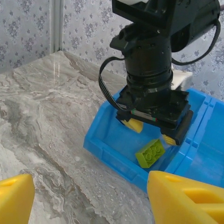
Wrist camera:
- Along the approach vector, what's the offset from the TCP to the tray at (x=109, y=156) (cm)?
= 18.5
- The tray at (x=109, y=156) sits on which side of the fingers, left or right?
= right
